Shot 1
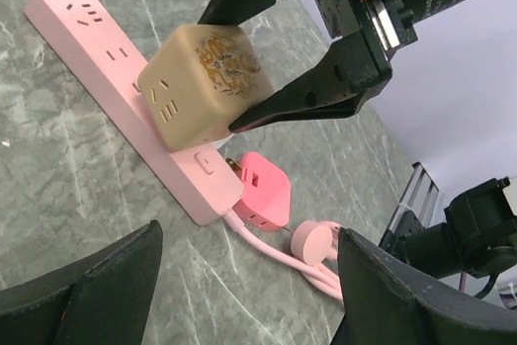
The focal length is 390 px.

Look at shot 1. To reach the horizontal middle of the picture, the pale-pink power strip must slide right.
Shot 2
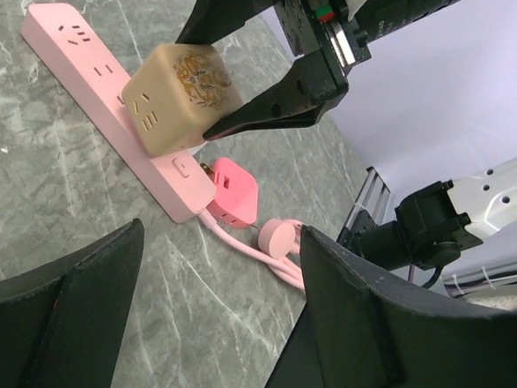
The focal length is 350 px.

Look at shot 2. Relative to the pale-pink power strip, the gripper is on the right.
